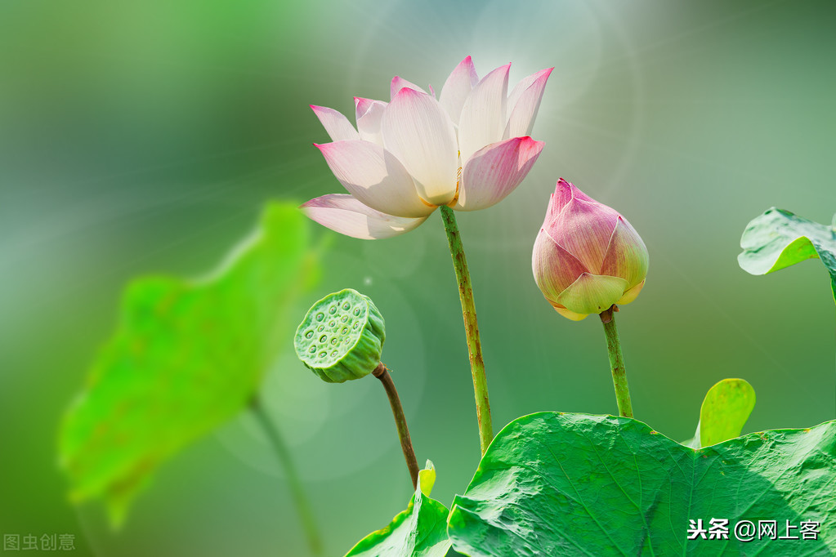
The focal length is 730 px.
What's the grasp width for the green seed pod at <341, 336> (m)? 0.068 metres
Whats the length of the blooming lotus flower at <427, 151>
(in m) 0.215 metres
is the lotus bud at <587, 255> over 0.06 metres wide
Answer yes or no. yes
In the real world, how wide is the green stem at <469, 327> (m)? 0.009 metres
